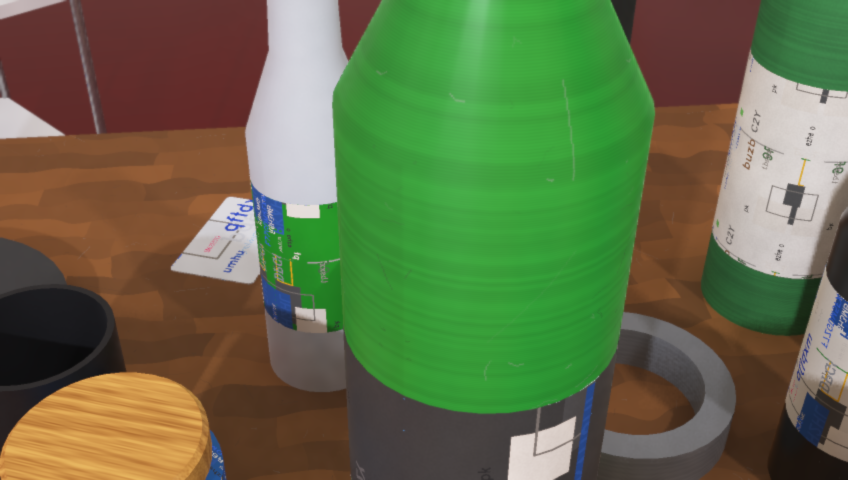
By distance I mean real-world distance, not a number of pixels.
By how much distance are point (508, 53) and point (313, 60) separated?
0.657 ft

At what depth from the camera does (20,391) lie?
15.17 inches

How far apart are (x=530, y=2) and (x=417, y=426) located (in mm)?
127

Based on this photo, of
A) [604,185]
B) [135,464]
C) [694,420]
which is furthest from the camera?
[694,420]

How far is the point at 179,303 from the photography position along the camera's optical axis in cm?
56.3

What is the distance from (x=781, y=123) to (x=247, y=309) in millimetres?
305

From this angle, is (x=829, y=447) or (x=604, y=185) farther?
(x=829, y=447)

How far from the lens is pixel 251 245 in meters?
0.610

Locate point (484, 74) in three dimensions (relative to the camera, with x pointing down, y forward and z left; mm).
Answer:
(-39, 229, -14)

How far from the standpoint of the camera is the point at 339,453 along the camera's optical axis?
46.9 centimetres

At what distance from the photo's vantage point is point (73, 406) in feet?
1.115

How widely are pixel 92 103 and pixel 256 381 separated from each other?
0.956m

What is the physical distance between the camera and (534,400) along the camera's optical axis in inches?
10.85

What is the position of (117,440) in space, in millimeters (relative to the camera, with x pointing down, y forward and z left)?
(67, 327, 103)

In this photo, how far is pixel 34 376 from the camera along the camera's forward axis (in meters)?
0.462

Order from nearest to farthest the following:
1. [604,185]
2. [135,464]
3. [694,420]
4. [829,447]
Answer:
[604,185], [135,464], [829,447], [694,420]

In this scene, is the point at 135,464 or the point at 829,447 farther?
the point at 829,447

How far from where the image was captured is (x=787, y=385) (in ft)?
1.676

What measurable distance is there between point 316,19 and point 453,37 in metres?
0.188

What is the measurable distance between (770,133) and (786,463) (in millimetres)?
161

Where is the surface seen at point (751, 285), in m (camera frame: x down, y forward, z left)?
(0.025, 0.533, -0.179)

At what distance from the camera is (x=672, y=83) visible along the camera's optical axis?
2.293 m
